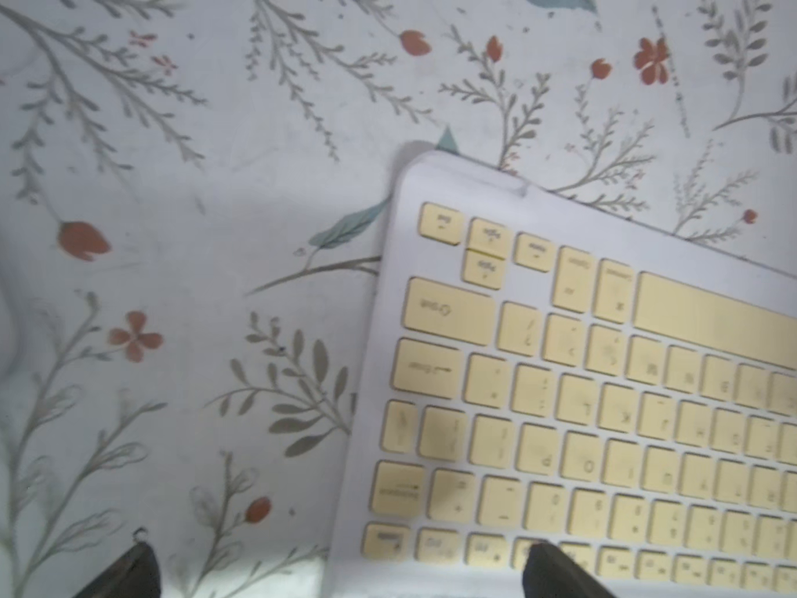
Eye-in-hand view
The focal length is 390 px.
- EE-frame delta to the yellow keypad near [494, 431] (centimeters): right by 4, up by 1, forward by 3
